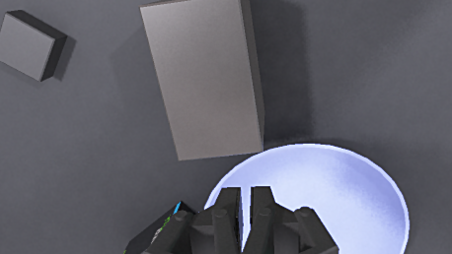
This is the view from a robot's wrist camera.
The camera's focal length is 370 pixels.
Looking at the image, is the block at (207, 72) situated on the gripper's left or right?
Left.
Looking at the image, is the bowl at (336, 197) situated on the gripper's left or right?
Right.
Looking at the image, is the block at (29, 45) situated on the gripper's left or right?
Left.
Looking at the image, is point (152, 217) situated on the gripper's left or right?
Left.
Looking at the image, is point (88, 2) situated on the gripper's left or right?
Left.
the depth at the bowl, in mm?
355 mm.
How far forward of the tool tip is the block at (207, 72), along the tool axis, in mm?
86 mm.
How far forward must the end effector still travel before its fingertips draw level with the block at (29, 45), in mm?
151 mm.
